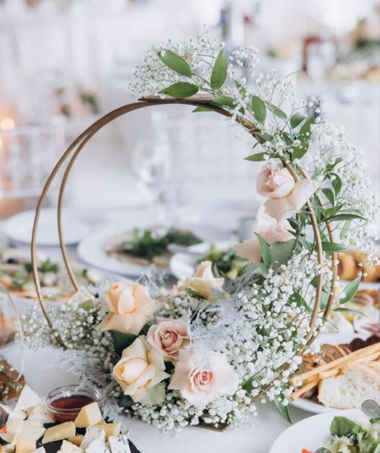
range delta the white dinner plate at column 128, row 269 minus the cheese cube at column 59, row 432 ... 49.8 centimeters
the gold metal hoop at column 120, row 113 depth estimate ... 116.7 centimeters
nearer the camera, the stemmed glass at column 154, row 171 or the small glass bowl ... The small glass bowl
depth to the spot at column 304, row 274 ... 113.8 centimeters
lens-to-spot at column 339, row 371 distance ... 121.8 centimeters
farther item, the spot at column 228, row 340 vs the spot at column 217, row 205 ... The spot at column 217, row 205
